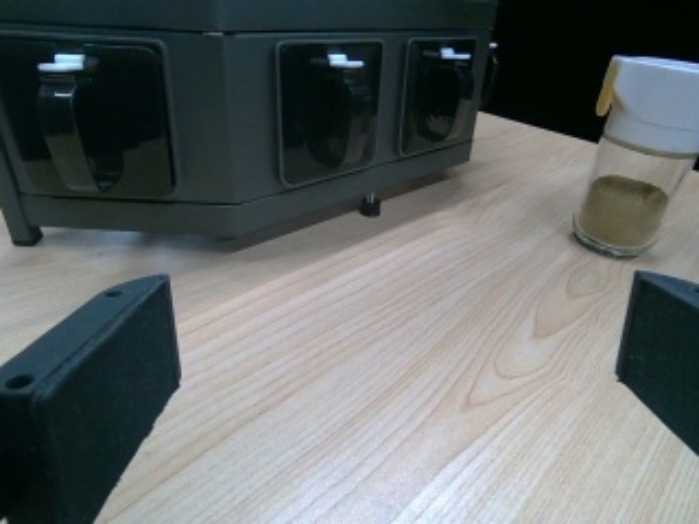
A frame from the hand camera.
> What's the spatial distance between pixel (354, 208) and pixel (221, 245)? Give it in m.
Looks like 0.124 meters.
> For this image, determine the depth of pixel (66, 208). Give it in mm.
Roughly 289 millimeters.
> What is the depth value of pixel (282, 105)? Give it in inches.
Roughly 11.2 inches.
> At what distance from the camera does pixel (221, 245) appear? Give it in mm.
Looks like 325 millimeters.
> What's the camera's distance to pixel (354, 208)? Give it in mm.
Pixel (354, 208) sits about 401 millimeters away.
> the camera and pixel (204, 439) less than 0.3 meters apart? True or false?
true
